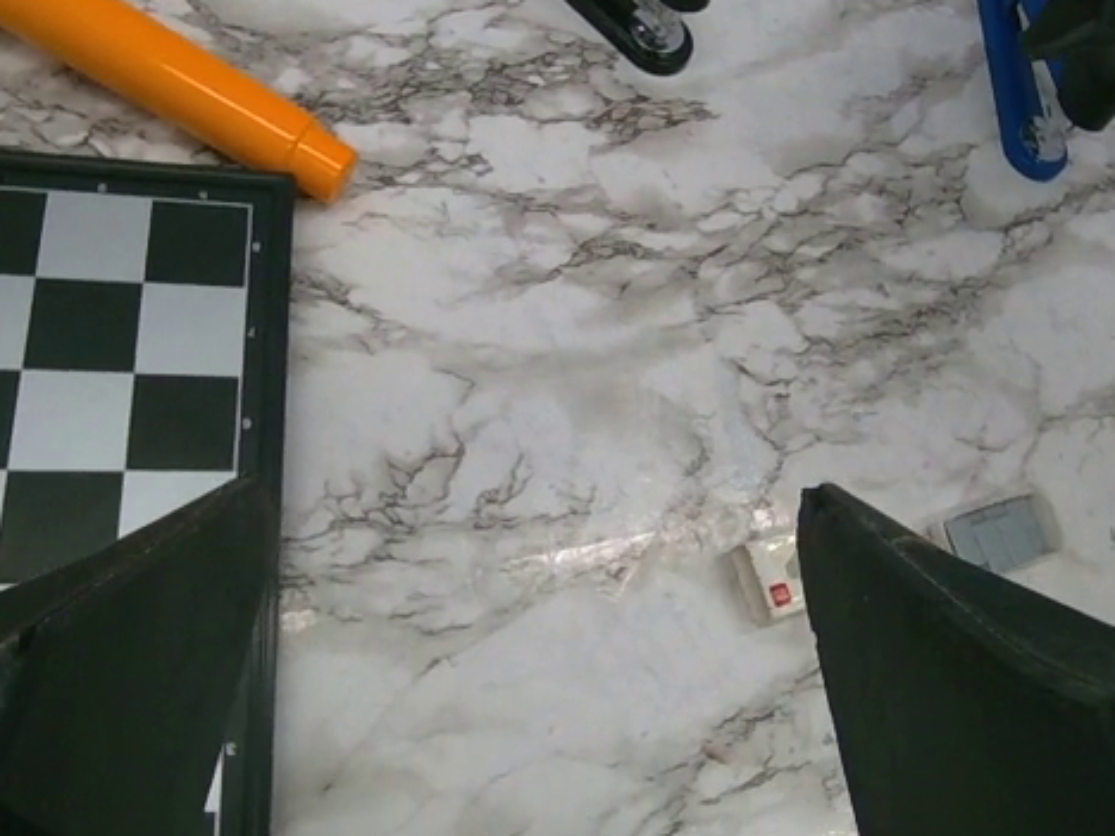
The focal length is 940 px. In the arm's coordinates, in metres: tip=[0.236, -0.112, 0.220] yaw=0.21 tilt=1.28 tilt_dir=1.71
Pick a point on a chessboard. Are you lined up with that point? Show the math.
Chessboard: pixel (44, 337)
Where the gripper would land, going straight down: (410, 656)
Offset right in the image ≈ -0.136 m
Offset up in the image ≈ 0.100 m
Image right, in the arm's axes = (cos(yaw), sin(yaw)) = (cos(0.21), sin(0.21)) = (0.978, 0.208)
Image up, in the arm's axes = (-sin(yaw), cos(yaw)) = (-0.208, 0.978)
Move = offset right × image right + offset up × image up = -0.136 × (0.978, 0.208) + 0.100 × (-0.208, 0.978) = (-0.154, 0.070) m
Target = tip + move = (0.236, -0.112) + (-0.154, 0.070) = (0.082, -0.042) m
Length of the move = √((-0.154)² + 0.070²) = 0.169 m
Lined up (within 0.02 m)? 0.169 ≥ 0.02, so no
